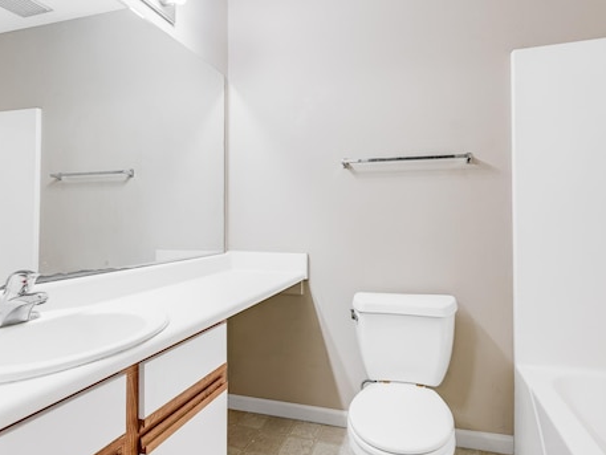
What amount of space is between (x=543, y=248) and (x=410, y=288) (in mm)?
601

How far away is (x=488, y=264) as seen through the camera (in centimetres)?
164

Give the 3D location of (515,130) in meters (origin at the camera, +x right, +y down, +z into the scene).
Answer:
(0.93, -0.43, 1.54)

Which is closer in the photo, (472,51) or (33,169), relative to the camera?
(33,169)

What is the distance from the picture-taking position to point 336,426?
192 cm

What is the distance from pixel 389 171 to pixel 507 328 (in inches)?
35.6

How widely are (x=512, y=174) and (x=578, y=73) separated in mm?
477

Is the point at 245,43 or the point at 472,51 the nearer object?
the point at 472,51

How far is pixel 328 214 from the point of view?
1899 millimetres

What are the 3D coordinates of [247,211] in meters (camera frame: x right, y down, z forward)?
(-0.30, -0.09, 2.08)

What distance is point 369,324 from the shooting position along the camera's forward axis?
1.62 metres

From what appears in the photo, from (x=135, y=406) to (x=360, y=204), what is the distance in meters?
1.26

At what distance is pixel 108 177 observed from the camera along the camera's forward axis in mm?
1464

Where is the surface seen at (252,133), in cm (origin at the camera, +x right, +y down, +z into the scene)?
(-27, -52, 206)

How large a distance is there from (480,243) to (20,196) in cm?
173

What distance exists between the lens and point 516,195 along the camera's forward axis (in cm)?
155

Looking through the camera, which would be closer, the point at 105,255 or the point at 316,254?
the point at 105,255

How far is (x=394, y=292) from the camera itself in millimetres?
1774

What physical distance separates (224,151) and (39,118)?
38.3 inches

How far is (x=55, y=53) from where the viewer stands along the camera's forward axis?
1255 millimetres

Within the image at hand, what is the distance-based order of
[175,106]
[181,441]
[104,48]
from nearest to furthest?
[181,441], [104,48], [175,106]

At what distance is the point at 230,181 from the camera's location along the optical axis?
211cm

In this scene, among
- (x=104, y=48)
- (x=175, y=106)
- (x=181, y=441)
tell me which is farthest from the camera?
(x=175, y=106)
